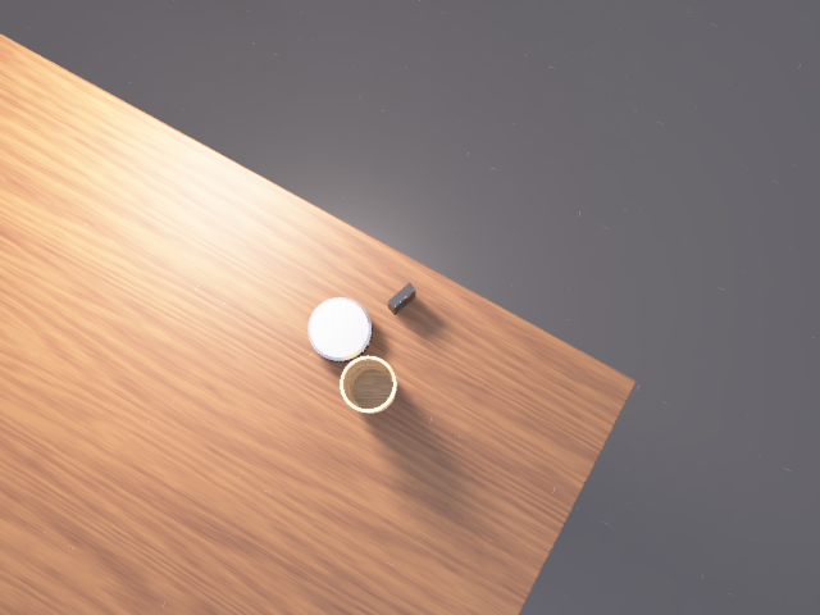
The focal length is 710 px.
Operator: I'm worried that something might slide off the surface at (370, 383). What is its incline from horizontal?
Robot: ~0°
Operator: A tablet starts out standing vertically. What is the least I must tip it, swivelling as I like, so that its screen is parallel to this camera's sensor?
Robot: ~80°
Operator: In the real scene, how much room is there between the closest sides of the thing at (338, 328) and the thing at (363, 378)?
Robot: ~14 millimetres
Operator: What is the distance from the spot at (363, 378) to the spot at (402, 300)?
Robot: ~123 millimetres
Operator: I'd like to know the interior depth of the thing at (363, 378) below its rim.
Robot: ~106 millimetres
